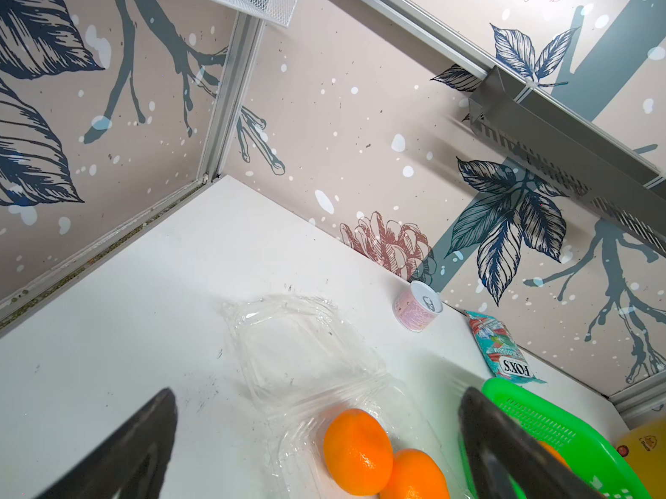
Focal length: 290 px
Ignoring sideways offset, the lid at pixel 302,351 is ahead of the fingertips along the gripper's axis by 9.5 inches.
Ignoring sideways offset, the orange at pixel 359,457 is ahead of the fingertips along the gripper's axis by 4.0 inches.
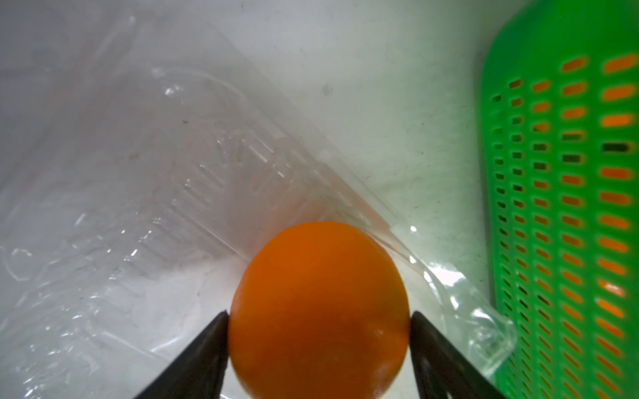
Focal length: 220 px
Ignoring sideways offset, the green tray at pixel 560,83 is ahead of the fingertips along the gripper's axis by 0.9 inches.
